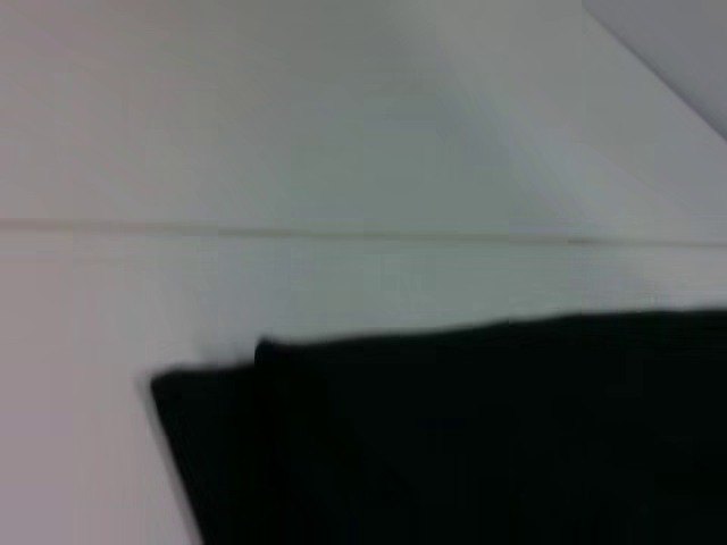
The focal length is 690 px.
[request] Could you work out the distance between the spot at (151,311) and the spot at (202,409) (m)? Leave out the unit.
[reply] 0.056
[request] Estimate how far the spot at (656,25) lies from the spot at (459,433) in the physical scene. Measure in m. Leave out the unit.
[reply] 0.859
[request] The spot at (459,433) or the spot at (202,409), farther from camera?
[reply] spot at (459,433)
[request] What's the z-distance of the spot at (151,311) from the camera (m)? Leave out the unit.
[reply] 0.311
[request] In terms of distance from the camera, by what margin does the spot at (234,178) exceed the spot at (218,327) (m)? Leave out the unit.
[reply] 0.085
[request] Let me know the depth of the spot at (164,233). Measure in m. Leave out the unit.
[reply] 0.348
